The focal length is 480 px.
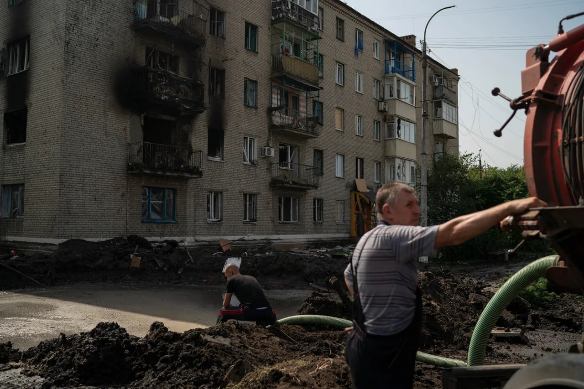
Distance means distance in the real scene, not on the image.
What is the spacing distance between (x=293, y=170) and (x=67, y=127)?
12282 mm

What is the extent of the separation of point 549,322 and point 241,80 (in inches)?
690

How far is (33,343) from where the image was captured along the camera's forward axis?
724 cm

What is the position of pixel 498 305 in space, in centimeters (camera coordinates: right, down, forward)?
(162, 87, 375)

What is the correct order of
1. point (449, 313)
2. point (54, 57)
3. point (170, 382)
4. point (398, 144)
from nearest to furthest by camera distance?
1. point (170, 382)
2. point (449, 313)
3. point (54, 57)
4. point (398, 144)

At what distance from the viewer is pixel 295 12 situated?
25.7 m

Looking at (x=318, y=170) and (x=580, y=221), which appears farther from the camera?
(x=318, y=170)

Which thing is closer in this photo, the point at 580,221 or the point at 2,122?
the point at 580,221

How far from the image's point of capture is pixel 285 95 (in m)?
26.0

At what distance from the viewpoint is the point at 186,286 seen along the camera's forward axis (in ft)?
46.5

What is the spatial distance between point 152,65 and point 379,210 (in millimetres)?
18091

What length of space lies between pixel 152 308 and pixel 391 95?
27.7 metres

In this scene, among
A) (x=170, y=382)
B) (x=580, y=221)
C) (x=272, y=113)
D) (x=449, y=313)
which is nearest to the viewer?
(x=580, y=221)

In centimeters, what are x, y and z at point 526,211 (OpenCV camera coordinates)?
(120, 9, 245)

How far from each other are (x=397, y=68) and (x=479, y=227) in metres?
34.7

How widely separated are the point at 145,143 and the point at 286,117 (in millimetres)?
8697

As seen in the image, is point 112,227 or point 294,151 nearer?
point 112,227

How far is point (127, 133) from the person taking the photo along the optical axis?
60.2ft

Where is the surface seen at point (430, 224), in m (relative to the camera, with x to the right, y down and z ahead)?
(6.98, 1.52, 24.11)

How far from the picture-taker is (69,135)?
659 inches

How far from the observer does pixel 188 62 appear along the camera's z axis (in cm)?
2067

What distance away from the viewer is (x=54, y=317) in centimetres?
916

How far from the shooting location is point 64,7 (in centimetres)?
1692
